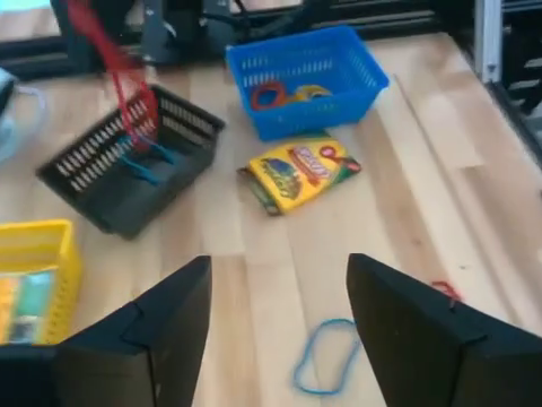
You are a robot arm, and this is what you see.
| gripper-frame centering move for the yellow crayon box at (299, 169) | 40 mm right and 38 mm down |
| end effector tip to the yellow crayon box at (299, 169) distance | 281 mm |
